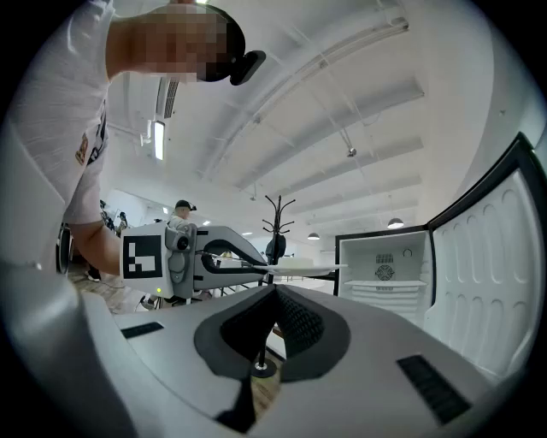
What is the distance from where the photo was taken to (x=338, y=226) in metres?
6.660

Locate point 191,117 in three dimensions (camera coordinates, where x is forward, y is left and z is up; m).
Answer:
(2.416, 2.072, 2.517)

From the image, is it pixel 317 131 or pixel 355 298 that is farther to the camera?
pixel 317 131

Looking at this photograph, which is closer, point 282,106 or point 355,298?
point 355,298

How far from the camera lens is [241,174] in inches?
189.07

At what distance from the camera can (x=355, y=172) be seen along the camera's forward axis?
3.914 meters

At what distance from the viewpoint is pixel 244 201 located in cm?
599.2

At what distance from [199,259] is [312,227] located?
733.4cm

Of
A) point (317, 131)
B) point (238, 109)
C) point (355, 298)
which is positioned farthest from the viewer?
point (317, 131)

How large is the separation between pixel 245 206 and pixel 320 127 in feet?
14.639

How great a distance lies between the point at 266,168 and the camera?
14.515 ft

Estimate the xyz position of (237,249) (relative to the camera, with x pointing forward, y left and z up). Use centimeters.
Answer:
(17.4, 5.2, -4.4)

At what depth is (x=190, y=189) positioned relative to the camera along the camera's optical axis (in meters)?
4.917

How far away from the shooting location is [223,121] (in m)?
2.664

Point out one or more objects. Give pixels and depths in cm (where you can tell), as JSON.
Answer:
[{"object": "coat rack", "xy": [278, 214], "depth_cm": 158.7}, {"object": "plate", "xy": [299, 271]}, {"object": "person", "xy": [181, 210]}, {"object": "fridge", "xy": [385, 265], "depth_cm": 60.1}]

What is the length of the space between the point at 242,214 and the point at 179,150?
3699 millimetres

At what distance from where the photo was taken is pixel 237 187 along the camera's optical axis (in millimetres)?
5754

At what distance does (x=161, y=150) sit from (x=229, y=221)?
152.70 inches
